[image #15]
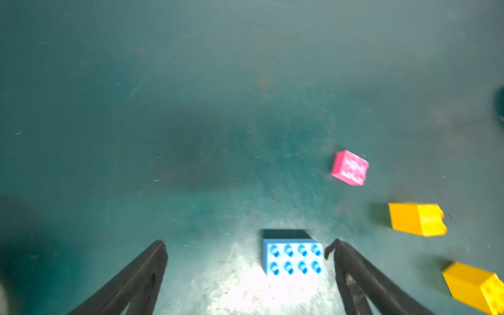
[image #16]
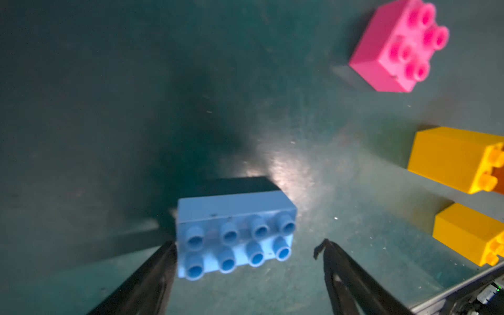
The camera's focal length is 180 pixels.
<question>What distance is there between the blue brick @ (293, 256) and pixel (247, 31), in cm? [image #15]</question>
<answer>28</answer>
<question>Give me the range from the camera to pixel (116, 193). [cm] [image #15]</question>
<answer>18</answer>
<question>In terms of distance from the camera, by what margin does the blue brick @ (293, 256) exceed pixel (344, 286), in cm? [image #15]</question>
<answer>10</answer>
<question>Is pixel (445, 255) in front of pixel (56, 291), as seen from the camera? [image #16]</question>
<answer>No.</answer>
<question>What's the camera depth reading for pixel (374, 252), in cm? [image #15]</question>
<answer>23</answer>
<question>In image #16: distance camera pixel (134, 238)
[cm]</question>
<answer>9</answer>
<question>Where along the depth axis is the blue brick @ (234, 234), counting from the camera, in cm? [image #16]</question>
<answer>9</answer>
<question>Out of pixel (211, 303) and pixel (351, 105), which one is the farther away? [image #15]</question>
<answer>pixel (351, 105)</answer>
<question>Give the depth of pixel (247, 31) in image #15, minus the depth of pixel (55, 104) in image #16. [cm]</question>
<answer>18</answer>
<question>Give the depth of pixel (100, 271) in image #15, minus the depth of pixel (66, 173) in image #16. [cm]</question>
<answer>9</answer>
